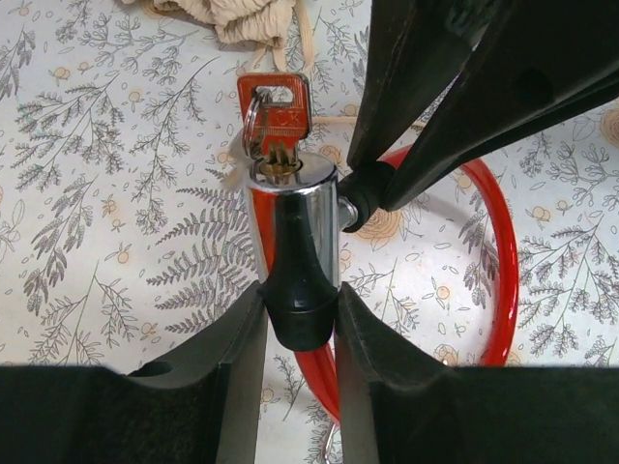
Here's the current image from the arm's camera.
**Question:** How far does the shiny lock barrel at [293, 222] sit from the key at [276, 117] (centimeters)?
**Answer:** About 2.9 cm.

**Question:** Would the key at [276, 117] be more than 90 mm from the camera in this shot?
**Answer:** Yes.

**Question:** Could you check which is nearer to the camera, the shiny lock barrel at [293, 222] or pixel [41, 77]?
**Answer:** The shiny lock barrel at [293, 222].

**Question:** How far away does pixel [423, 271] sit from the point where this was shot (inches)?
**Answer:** About 12.0 in.

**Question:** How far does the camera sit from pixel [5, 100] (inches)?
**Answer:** About 13.4 in.

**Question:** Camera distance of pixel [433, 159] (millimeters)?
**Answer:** About 112 mm.

